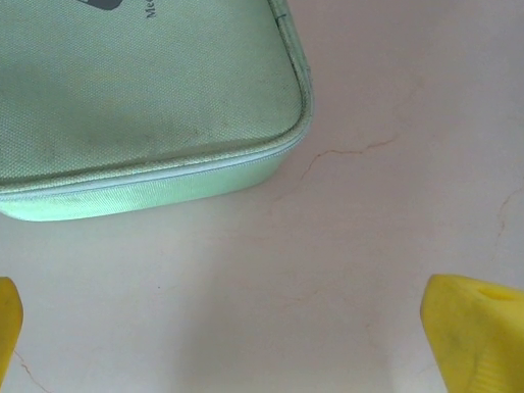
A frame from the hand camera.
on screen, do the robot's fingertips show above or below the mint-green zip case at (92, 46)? below
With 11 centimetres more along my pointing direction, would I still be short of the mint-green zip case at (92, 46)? yes
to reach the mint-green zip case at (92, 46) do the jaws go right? no
